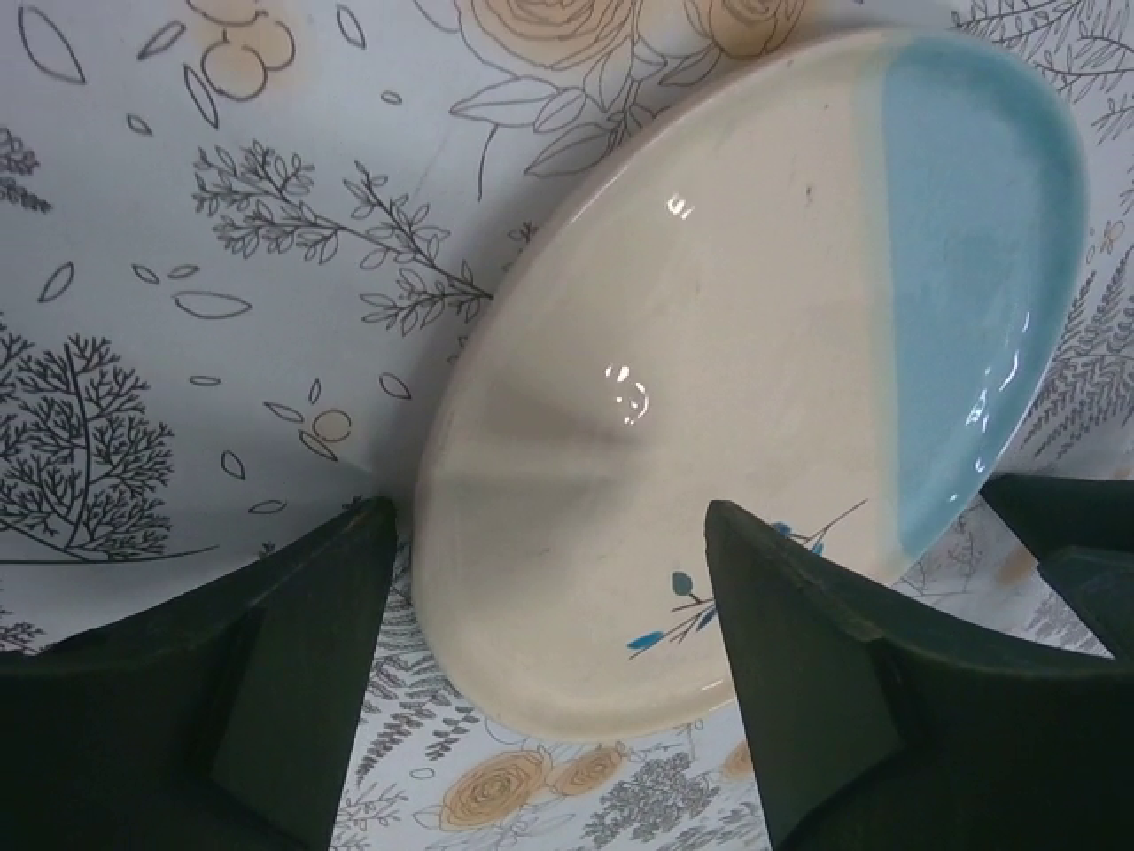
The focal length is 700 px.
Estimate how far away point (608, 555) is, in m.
0.181
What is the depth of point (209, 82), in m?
0.097
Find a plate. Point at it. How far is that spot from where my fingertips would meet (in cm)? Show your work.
Where the fingertips would meet: pixel (546, 516), depth ≈ 14.9 cm
Plate: pixel (792, 314), depth ≈ 16.6 cm
Forward = object depth - fingertip depth = 16.6 - 14.9 = 1.7 cm
Right of the fingertips ≈ 5.9 cm
Down from the fingertips ≈ -4.6 cm
Distance = √(forward² + right² + down²) = √(1.7² + 5.9² + (-4.6)²) = 7.7 cm
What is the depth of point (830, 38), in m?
0.128
